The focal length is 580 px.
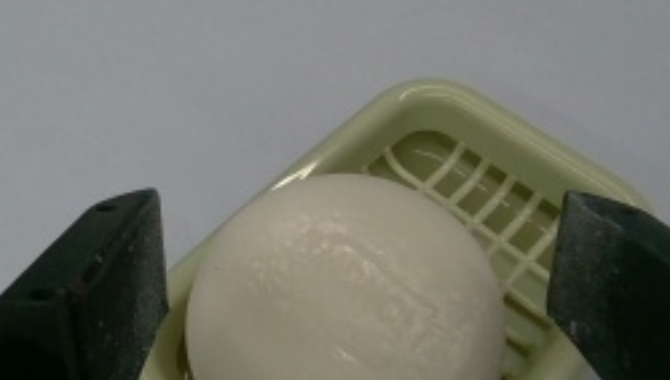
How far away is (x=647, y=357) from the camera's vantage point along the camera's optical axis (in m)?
0.078

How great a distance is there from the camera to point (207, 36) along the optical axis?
0.769ft

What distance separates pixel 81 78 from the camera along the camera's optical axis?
0.736ft

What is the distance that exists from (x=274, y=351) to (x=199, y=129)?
116 millimetres

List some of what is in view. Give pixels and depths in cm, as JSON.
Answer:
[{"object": "pale green slatted soap dish", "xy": [494, 140], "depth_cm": 16.6}]

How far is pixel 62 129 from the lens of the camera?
8.27 inches

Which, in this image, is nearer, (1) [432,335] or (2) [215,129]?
(1) [432,335]

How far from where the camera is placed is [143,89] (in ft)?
0.721

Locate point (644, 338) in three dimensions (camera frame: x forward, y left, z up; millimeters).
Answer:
(79, -41, -20)

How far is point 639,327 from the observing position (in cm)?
8.0

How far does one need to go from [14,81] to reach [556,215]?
0.668ft

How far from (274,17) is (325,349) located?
0.165 meters

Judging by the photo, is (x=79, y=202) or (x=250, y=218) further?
(x=79, y=202)

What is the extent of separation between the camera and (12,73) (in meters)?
0.228

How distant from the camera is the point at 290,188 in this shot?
0.131 meters

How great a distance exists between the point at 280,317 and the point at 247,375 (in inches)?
0.50

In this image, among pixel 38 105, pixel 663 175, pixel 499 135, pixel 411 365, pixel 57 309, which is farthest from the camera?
pixel 38 105

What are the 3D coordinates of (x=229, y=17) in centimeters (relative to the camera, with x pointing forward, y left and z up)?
(24.0, 4.4, 7.1)
